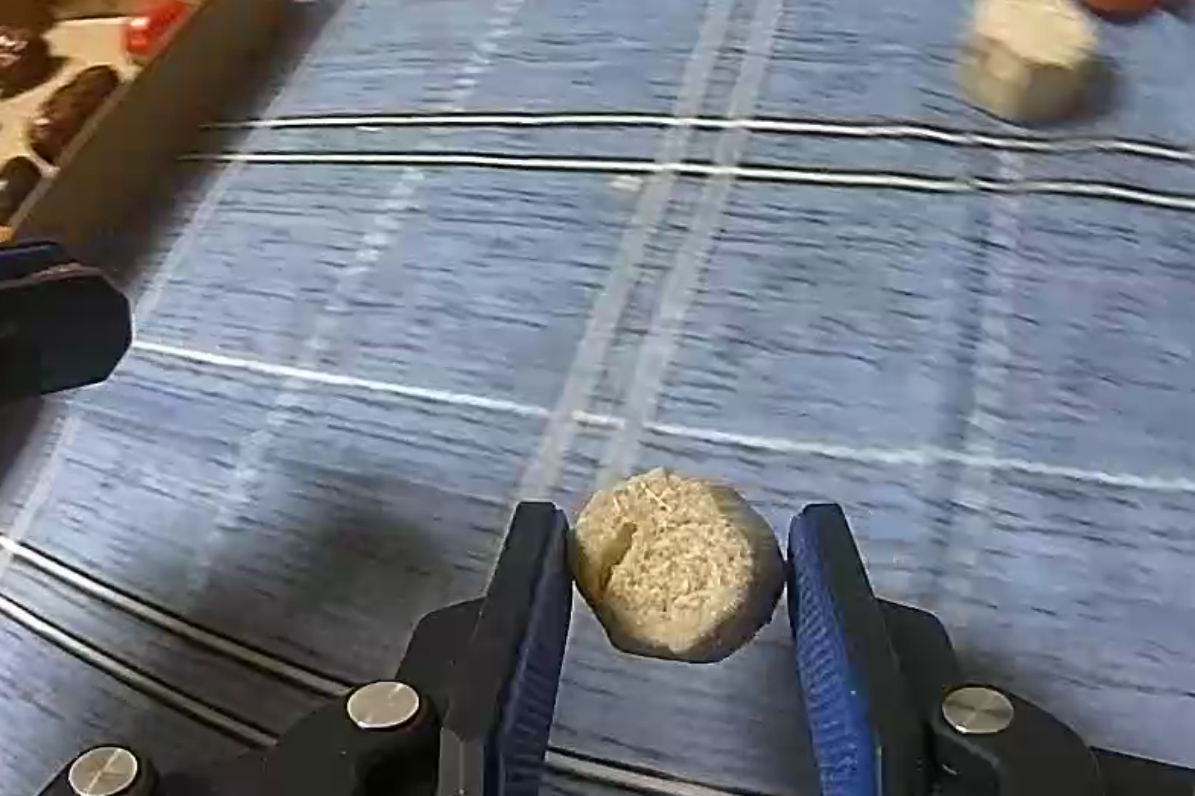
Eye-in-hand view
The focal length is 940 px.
Would you mind estimating how wide the beige rice cake is? Answer in a sentence.
I'd put it at 24 millimetres.
